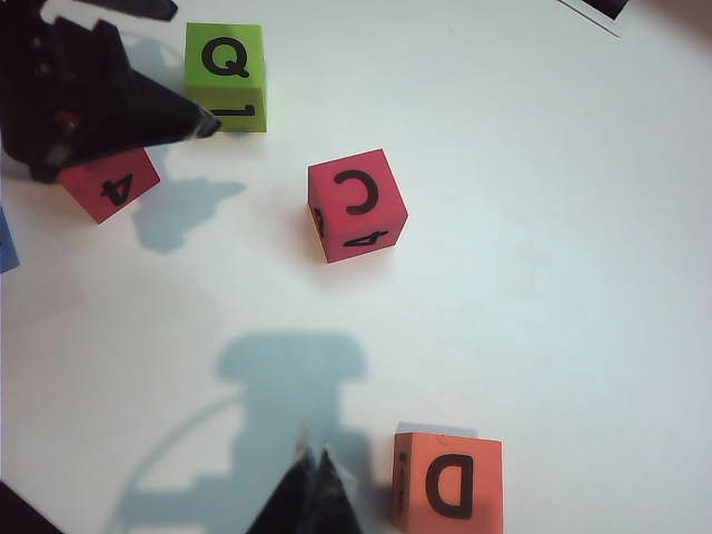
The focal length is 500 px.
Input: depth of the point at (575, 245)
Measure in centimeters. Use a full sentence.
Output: The point at (575, 245) is at a depth of 38.0 centimeters.
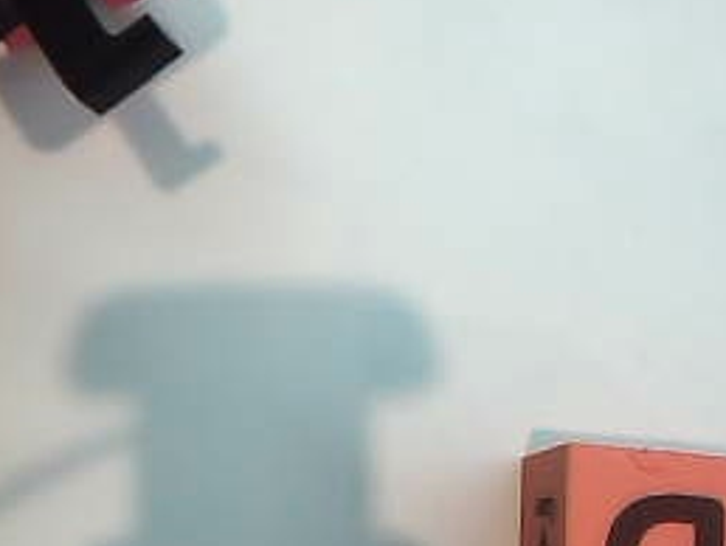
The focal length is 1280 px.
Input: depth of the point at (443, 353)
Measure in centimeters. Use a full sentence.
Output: The point at (443, 353) is at a depth of 33.4 centimeters.
